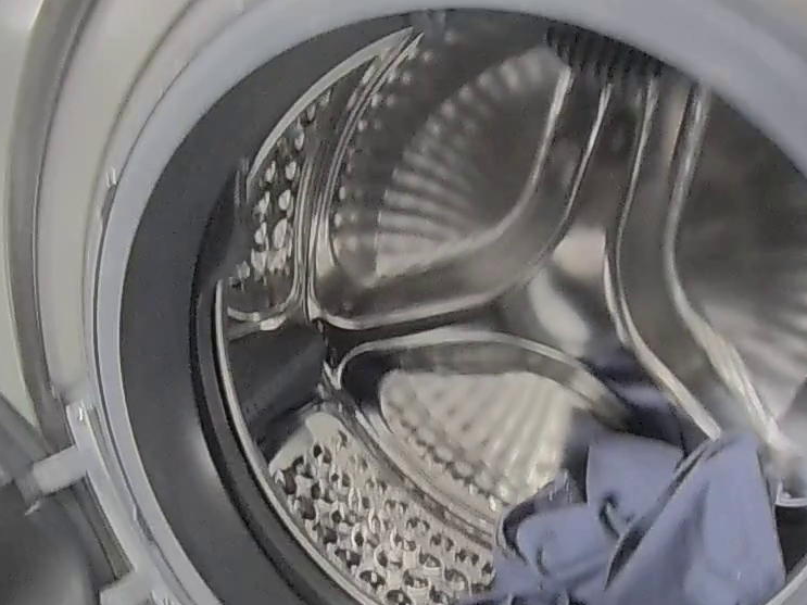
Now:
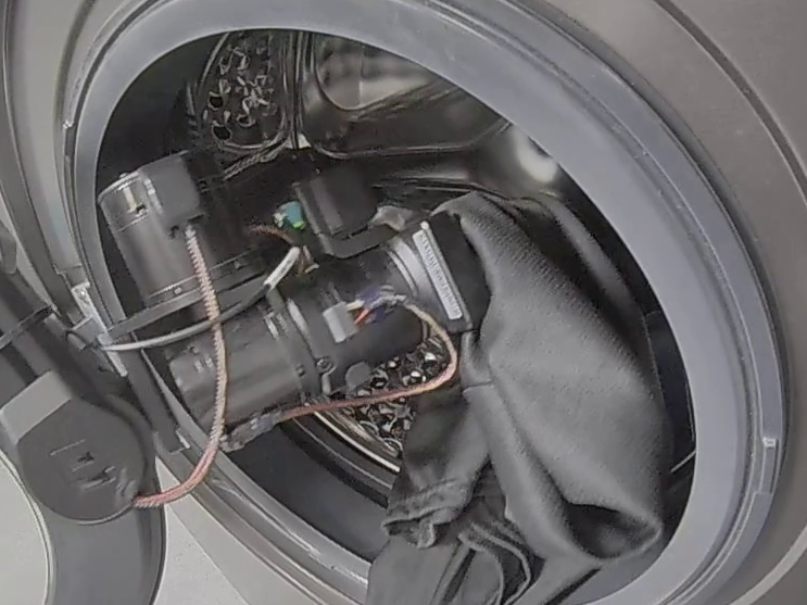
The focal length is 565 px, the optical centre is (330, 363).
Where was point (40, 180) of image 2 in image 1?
[52, 271]
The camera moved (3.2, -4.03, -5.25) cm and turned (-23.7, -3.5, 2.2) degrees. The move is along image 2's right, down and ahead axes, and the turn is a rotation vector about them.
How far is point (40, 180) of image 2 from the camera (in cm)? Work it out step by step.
Match in image 1: (52, 271)
Lens distortion: too large to triangulate
Depth by eye ~ 26.6 cm
